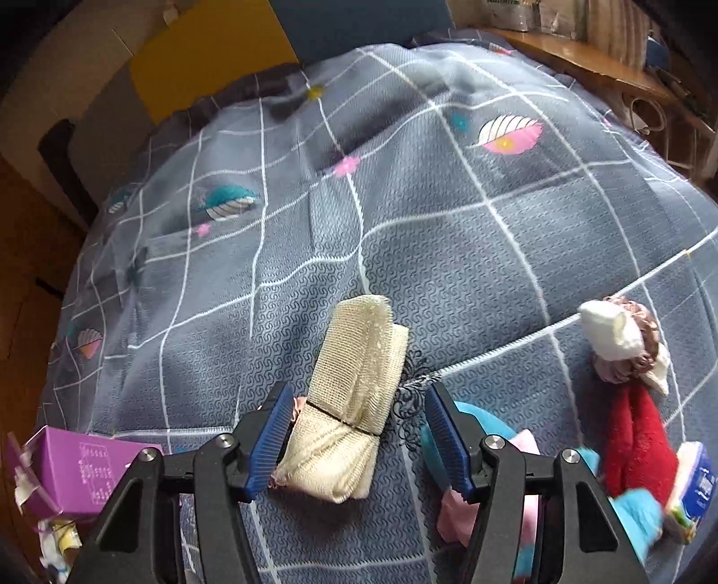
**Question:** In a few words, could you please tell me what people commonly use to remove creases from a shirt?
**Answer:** A clothes iron

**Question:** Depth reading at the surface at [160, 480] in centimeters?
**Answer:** 5.4

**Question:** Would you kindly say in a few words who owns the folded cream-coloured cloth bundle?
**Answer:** The photo can't show that.

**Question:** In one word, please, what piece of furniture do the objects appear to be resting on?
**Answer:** Bed

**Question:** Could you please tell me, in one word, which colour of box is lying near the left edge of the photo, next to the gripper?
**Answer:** Purple

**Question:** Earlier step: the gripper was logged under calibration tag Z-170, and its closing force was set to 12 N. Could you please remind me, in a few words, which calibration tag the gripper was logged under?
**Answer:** Tag Z-170

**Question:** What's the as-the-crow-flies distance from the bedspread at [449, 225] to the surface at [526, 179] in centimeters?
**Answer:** 8.1

